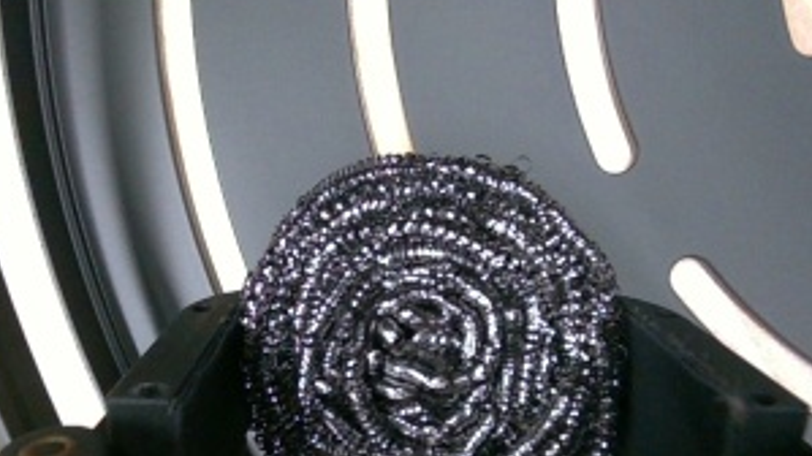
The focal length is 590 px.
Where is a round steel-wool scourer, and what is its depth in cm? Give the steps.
Location: (433, 332)
Edge pixels: (245, 347), (620, 347)
Size in pixels = 620 − 245 = 375 px
Physical size ≈ 4.7 cm
Depth = focal length × physical size ÷ size in pixels = 590 × 4.7 ÷ 375 = 7.4 cm
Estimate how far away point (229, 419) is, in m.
0.079
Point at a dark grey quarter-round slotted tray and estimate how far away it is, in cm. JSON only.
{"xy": [748, 191], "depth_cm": 11.5}
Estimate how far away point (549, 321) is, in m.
0.069
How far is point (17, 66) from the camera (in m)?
0.125
